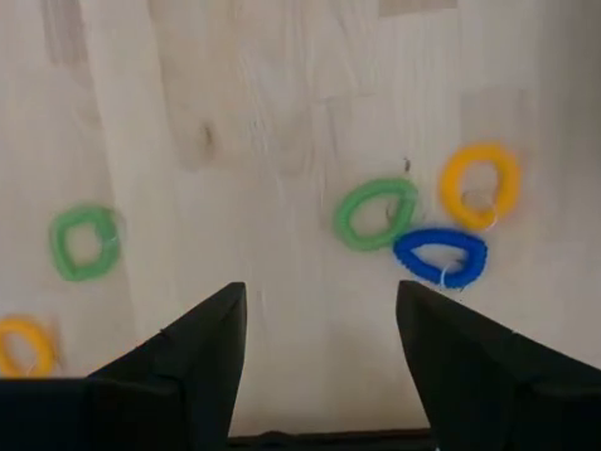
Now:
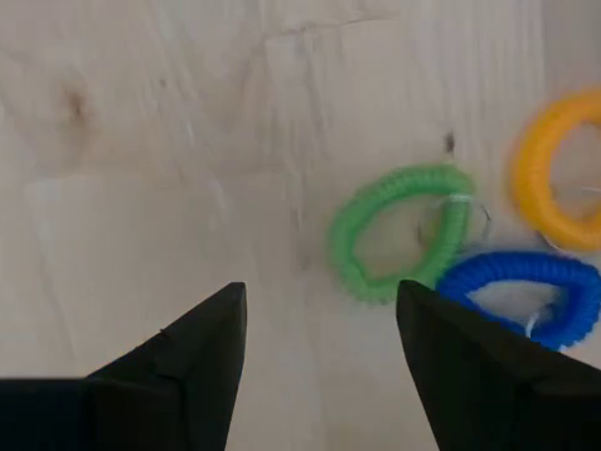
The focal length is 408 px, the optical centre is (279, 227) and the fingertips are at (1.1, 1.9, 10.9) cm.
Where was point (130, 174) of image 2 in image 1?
[233, 172]
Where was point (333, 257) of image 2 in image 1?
[337, 225]
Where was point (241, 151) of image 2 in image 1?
[293, 163]
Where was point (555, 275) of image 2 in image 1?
[461, 243]
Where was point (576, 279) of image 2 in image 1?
[472, 246]
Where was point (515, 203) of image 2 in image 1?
[442, 201]
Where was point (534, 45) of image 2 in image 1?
[456, 115]
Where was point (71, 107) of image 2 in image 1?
[205, 133]
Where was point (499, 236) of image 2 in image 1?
[432, 218]
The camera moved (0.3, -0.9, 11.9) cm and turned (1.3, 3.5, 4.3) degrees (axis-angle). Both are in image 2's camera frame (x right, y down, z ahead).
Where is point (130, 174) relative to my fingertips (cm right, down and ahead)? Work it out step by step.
Same point in image 1: (233, 172)
Lens distortion: small
With the camera's turn undone = (233, 172) rotated by (-1.3, -3.5, -4.3) degrees = (204, 185)
Shift in x = 204 - 130 = 74 px
Pixels from centre = 204 - 279 = -75 px
Depth = (focal length * move right - pixels from centre * move ahead) / shift = (408 * 0.3 - (-75) * 11.9) / 74 = (122.4 - (-892.5)) / 74 = 1014.9 / 74 = 13.7 cm
Right of the camera = (x - centre x) * depth / focal length = (130 - 279) * 13.7 / 408 = -5.0 cm
Down from the camera = (y - centre y) * depth / focal length = (174 - 227) * 13.7 / 408 = -1.8 cm
From the fingertips = (right, down, depth) - fingertips = (-5.0, -1.8, 13.7) - (1.1, 1.9, 10.9) = (-6.1, -3.7, 2.8) cm
Would the fingertips close on that exact spot? no
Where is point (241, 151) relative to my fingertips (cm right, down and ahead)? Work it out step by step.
Same point in image 1: (293, 163)
Lens distortion: small
With the camera's turn undone = (293, 163) rotated by (-1.3, -3.5, -4.3) degrees = (264, 173)
Shift in x = 264 - 241 = 23 px
Pixels from centre = 264 - 279 = -15 px
Depth = (focal length * move right - pixels from centre * move ahead) / shift = (408 * 0.3 - (-15) * 11.9) / 23 = (122.4 - (-178.5)) / 23 = 300.9 / 23 = 13.1 cm
Right of the camera = (x - centre x) * depth / focal length = (241 - 279) * 13.1 / 408 = -1.2 cm
Down from the camera = (y - centre y) * depth / focal length = (151 - 227) * 13.1 / 408 = -2.4 cm
From the fingertips = (right, down, depth) - fingertips = (-1.2, -2.4, 13.1) - (1.1, 1.9, 10.9) = (-2.3, -4.3, 2.2) cm
Would the fingertips close on that exact spot? no
